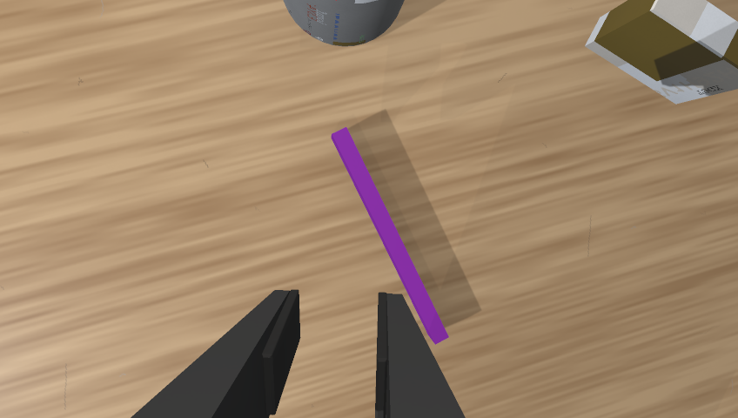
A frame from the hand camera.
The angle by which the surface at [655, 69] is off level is 90 deg.
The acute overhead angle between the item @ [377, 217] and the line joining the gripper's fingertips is 62 deg.
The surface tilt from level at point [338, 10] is 90 deg.
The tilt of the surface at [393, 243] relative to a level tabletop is 0 deg.
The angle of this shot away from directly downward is 7 deg.
